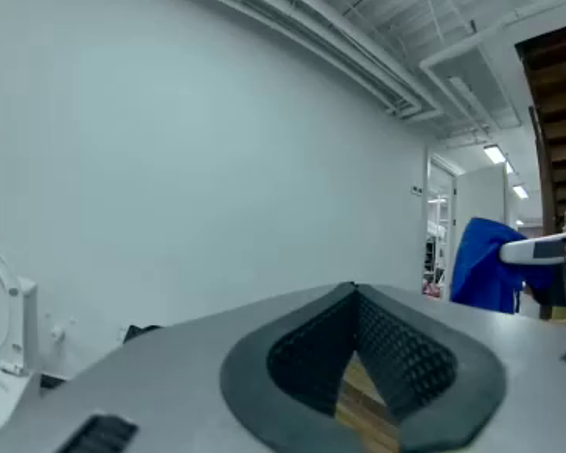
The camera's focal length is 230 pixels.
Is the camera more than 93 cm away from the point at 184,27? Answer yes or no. Yes.
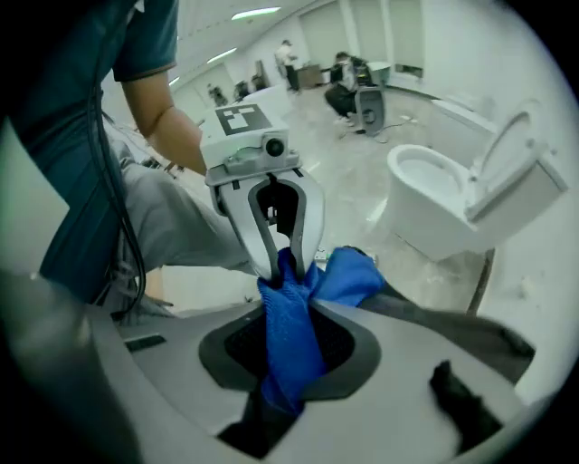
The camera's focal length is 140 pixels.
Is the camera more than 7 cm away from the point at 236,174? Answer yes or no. Yes.
